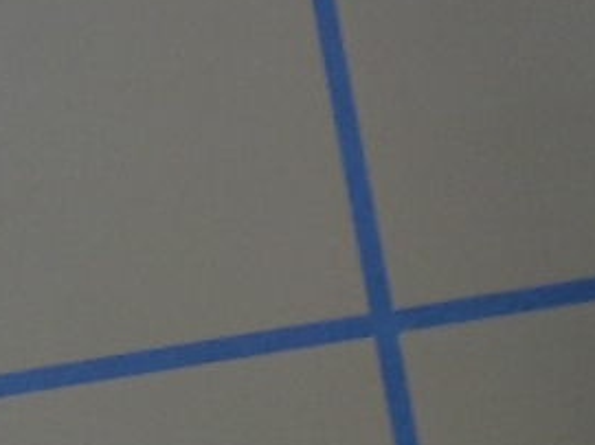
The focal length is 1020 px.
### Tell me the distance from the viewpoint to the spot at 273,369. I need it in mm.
425 mm

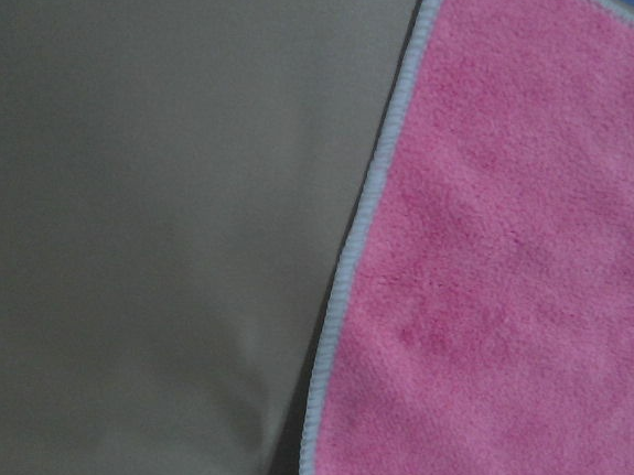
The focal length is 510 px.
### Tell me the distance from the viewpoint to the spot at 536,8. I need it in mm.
189 mm

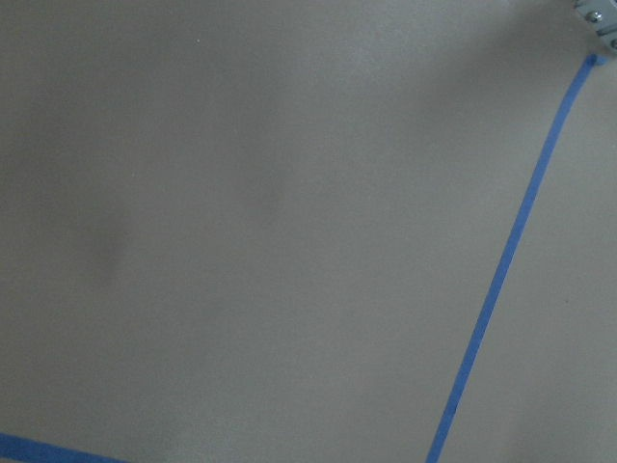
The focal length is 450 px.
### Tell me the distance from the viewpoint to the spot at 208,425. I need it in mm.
234 mm

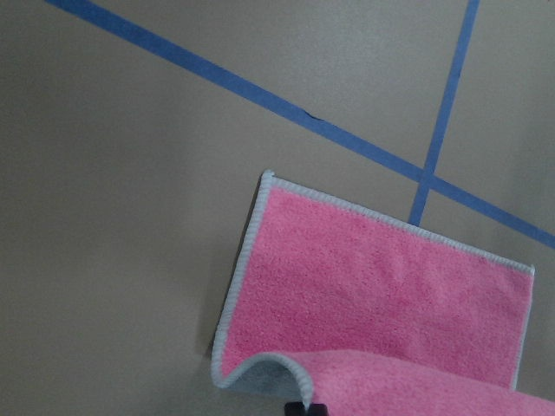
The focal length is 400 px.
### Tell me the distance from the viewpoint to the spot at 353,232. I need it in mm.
259 mm

